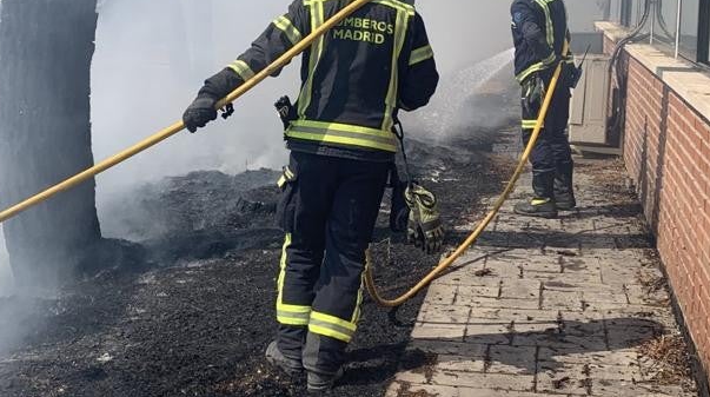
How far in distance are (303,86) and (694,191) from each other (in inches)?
80.9

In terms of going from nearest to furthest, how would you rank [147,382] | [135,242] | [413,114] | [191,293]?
[147,382], [191,293], [135,242], [413,114]

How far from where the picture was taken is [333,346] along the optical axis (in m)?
4.73

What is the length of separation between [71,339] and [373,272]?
201 centimetres

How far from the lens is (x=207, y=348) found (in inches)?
206

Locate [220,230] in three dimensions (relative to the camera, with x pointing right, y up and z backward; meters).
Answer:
(-0.97, -0.23, -7.76)

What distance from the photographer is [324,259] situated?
4.92 m

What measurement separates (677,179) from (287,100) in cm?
251

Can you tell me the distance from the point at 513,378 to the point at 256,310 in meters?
1.63

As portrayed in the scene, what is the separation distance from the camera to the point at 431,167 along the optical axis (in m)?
10.6

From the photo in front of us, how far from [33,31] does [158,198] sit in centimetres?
271

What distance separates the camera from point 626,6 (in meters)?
13.9

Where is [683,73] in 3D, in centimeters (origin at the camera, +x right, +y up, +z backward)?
(198, 75, -633)

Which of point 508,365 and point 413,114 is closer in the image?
point 508,365

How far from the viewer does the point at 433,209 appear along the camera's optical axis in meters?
5.22

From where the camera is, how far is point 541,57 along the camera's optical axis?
25.6 feet

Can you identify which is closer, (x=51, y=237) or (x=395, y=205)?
(x=395, y=205)

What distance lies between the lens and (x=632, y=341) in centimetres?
535

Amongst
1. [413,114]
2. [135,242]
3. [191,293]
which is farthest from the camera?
[413,114]

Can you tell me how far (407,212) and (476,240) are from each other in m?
2.23

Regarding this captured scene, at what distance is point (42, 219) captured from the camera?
6399 millimetres

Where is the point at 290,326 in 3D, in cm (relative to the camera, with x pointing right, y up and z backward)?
(-30, -59, -492)

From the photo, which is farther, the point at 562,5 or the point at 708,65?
the point at 562,5
